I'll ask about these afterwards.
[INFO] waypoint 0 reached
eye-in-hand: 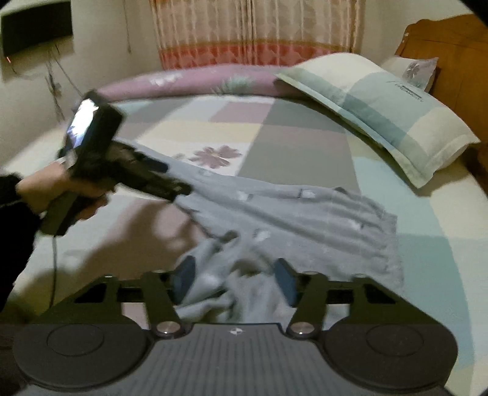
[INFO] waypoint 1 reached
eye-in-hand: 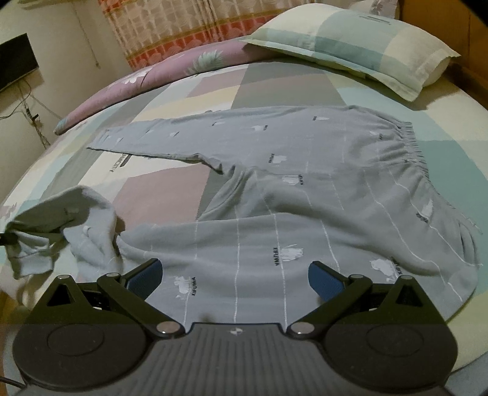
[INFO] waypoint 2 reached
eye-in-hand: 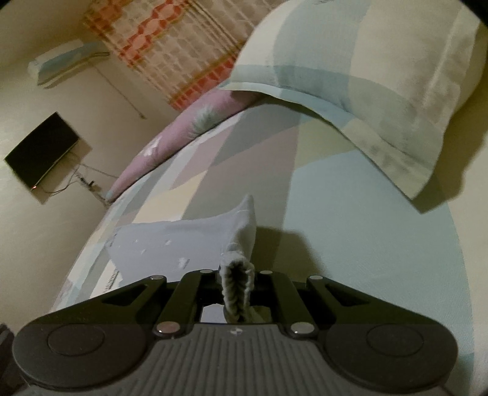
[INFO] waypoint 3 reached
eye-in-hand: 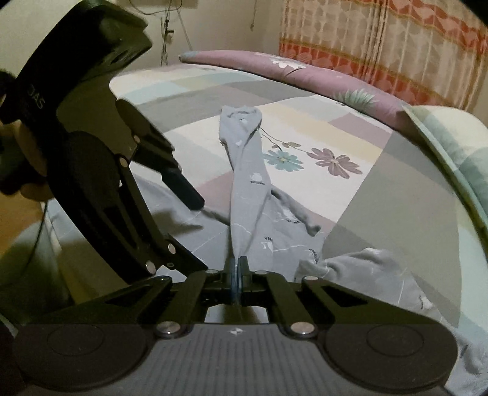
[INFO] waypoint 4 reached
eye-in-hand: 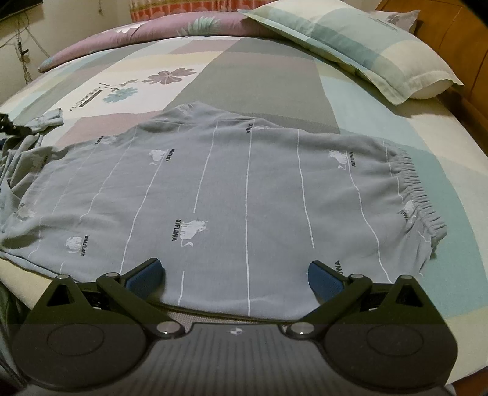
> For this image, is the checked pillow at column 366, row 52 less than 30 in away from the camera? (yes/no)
yes
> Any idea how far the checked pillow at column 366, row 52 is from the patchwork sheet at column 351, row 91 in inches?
5.2 in
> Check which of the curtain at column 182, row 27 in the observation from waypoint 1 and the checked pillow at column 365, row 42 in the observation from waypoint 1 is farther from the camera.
the curtain
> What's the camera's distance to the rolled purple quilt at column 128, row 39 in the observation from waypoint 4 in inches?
28.2 in
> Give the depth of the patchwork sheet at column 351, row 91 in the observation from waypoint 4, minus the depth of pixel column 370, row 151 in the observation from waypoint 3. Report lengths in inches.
-4.3 in
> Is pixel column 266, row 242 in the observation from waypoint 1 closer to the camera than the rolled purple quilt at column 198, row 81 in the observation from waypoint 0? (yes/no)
yes
